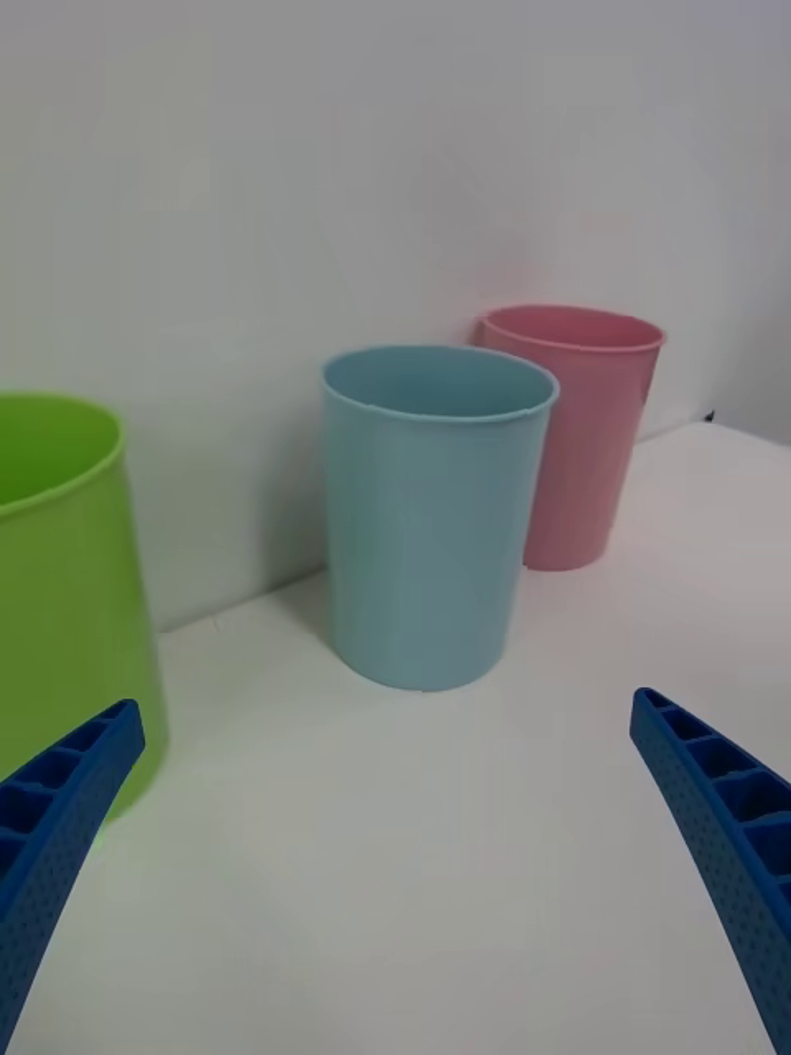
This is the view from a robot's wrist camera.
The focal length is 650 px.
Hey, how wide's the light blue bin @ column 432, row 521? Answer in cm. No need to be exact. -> About 14 centimetres across.
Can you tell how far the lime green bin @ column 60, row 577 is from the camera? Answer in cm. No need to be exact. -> 30 centimetres, roughly.
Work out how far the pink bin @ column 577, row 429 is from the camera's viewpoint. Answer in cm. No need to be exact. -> Depth: 56 centimetres.
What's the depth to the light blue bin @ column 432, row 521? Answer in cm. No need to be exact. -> Roughly 42 centimetres from the viewpoint.
